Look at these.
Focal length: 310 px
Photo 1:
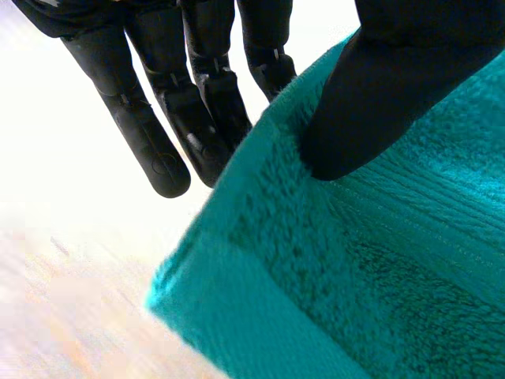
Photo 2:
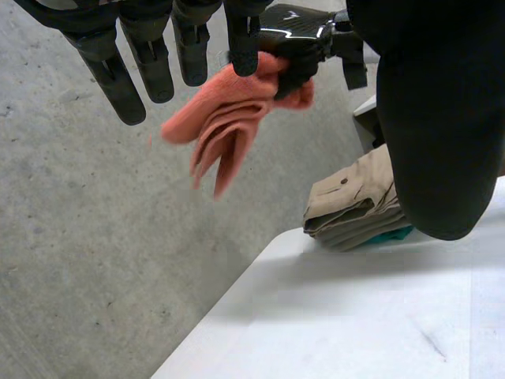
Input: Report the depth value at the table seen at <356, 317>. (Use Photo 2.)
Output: around 45.4 cm
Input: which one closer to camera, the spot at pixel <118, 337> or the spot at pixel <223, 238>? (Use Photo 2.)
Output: the spot at pixel <118, 337>
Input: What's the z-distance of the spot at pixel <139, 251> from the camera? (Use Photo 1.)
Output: around 51.3 cm
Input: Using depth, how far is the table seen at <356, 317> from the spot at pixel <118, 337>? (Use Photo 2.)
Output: around 44.4 cm
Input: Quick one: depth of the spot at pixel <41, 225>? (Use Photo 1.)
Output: around 54.0 cm
